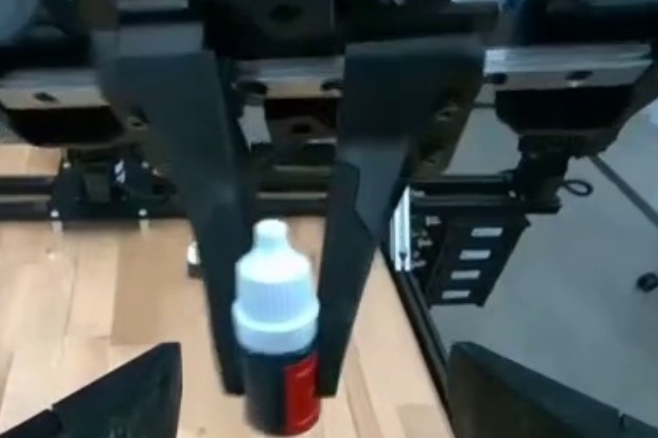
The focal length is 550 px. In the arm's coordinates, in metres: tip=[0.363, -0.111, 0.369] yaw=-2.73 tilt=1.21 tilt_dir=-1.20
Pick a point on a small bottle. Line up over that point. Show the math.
Small bottle: pixel (277, 305)
Going straight down, the gripper lands at: (309, 414)
Gap right in the image ≈ -0.010 m
Gap up in the image ≈ 0.010 m
Image right, in the arm's axes = (cos(yaw), sin(yaw)) = (cos(-2.73), sin(-2.73)) = (-0.916, -0.400)
Image up, in the arm's axes = (-sin(yaw), cos(yaw)) = (0.400, -0.916)
Move = gap right × image right + gap up × image up = -0.010 × (-0.916, -0.400) + 0.010 × (0.400, -0.916) = (0.013, -0.005) m
Goal = tip + move = (0.363, -0.111) + (0.013, -0.005) = (0.376, -0.116) m
Distance to move = √(0.013² + (-0.005)²) = 0.014 m
Lined up before moving (within 0.02 m)? 0.014 < 0.02, so yes
